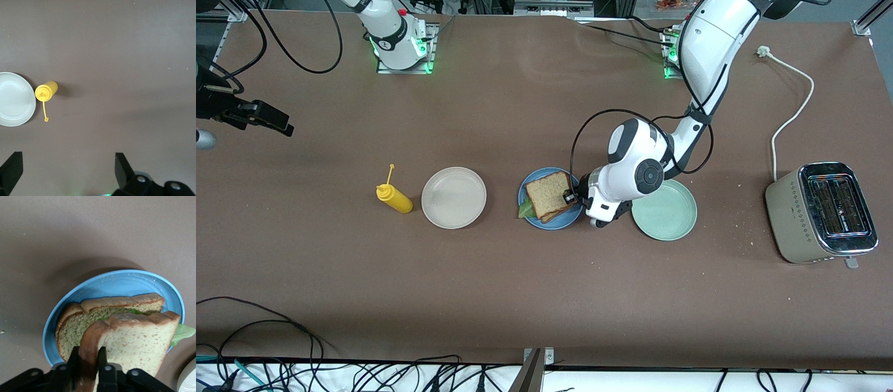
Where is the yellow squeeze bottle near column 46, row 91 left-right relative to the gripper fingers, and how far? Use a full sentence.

Lining my fingers up with the yellow squeeze bottle near column 46, row 91 takes a sideways move of 3.0 inches to the left.

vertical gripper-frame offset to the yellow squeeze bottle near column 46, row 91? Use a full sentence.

For the arm to point straight at the yellow squeeze bottle near column 46, row 91, its up/down shift in the gripper's own frame is 1.9 inches up.

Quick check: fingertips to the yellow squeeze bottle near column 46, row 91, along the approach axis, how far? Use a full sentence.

The approach depth from the fingertips to the yellow squeeze bottle near column 46, row 91 is about 10.4 inches.

